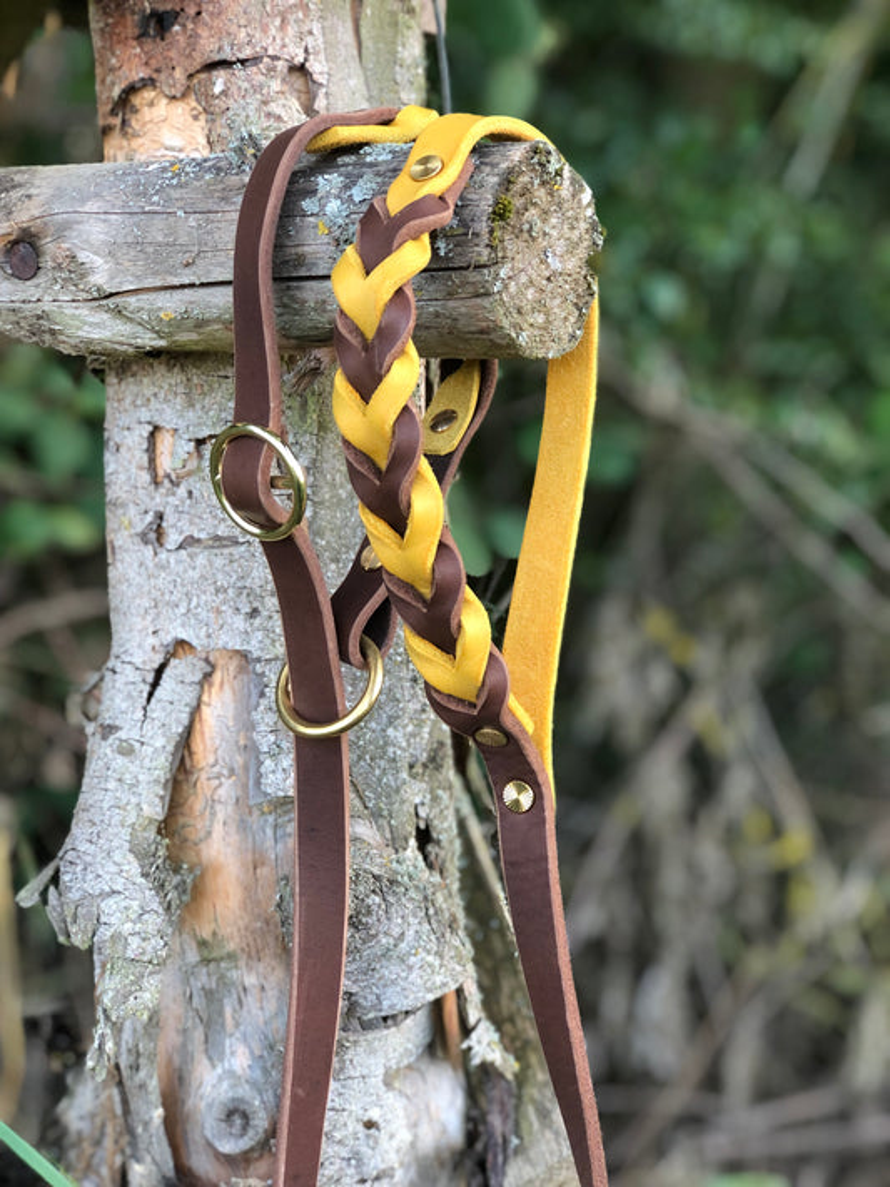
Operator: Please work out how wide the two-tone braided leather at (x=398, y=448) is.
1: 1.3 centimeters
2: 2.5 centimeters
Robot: 2: 2.5 centimeters
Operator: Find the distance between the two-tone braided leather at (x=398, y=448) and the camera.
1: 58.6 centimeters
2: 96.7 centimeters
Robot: 1: 58.6 centimeters
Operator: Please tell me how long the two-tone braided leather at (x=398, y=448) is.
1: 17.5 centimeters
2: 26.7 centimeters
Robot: 1: 17.5 centimeters
